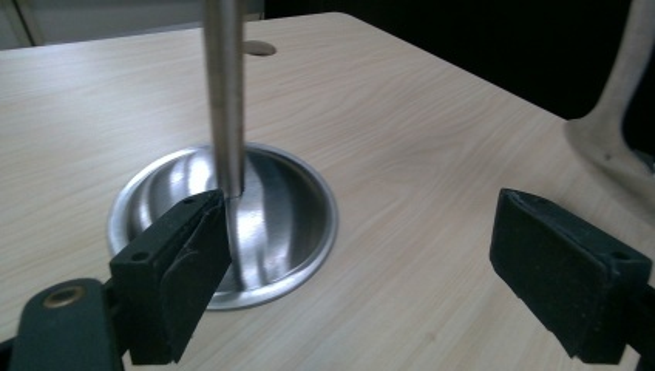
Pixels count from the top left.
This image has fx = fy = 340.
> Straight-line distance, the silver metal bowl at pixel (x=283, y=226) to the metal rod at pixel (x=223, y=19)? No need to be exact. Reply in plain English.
It comes to 130 mm.
